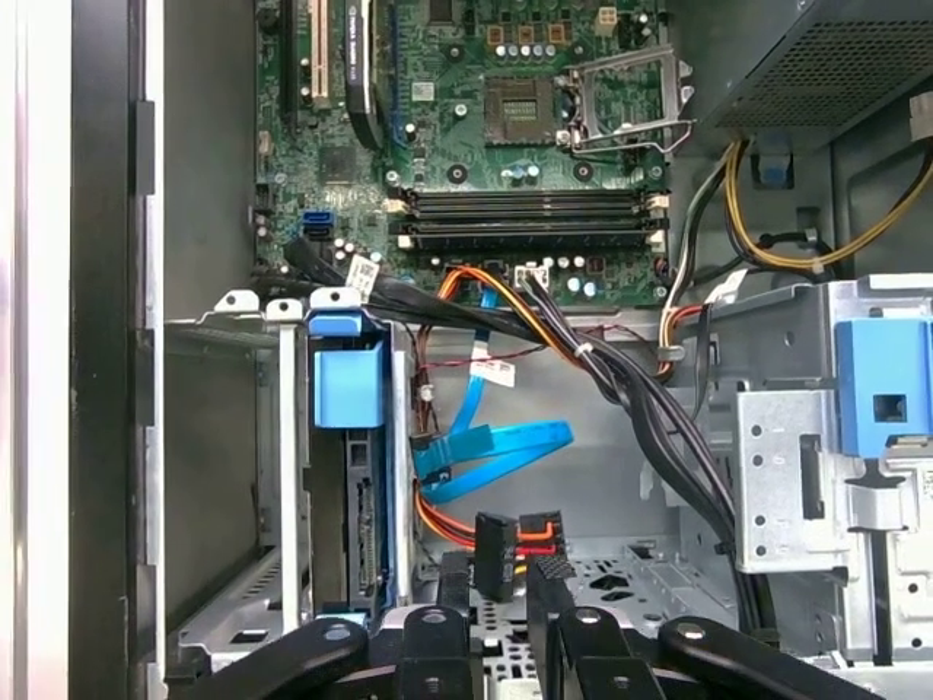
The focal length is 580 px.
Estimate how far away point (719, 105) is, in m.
0.291
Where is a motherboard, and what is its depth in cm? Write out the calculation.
Location: (416, 120)
Opposite edges: (258, 153), (662, 153)
Size in pixels = 662 - 258 = 404 px
Physical size ≈ 23.9 cm
Distance from the camera = focal length · physical size / size in pixels = 580 · 23.9 / 404 = 34.3 cm
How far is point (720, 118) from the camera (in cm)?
30.6
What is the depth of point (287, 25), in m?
0.339
